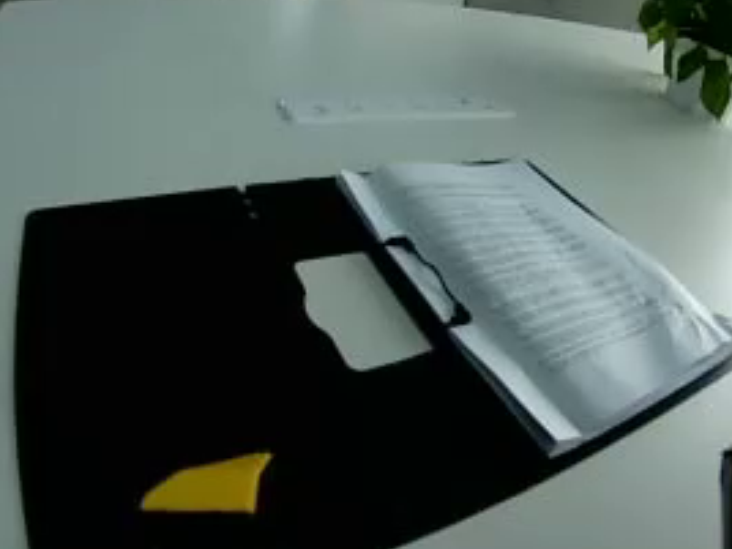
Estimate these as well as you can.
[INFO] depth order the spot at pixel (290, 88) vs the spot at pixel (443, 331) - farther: the spot at pixel (290, 88)
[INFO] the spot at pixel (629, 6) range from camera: 103.0 in
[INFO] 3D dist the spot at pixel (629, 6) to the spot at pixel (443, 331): 118.3 in
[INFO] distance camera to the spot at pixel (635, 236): 19.5 in
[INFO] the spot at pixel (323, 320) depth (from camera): 14.3 in
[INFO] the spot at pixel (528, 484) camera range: 11.1 in
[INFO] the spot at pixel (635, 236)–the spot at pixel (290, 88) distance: 16.7 in
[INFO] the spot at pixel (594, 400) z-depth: 12.5 in
